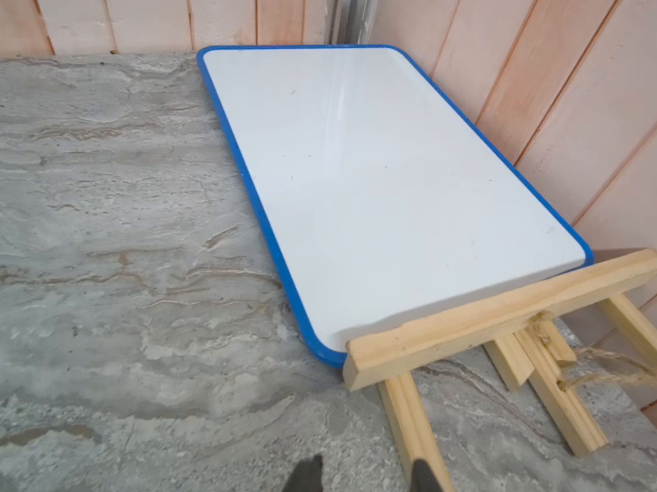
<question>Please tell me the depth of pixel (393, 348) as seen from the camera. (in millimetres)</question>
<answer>170 mm</answer>
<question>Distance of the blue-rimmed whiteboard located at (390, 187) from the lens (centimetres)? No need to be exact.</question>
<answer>27 cm</answer>
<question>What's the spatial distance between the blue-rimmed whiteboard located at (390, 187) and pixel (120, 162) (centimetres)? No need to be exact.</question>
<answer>18 cm</answer>
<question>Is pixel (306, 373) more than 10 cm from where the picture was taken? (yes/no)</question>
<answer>Yes</answer>
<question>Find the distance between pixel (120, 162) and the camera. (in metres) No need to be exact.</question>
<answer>0.27 m</answer>
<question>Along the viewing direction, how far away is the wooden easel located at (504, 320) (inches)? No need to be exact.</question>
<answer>7 in</answer>
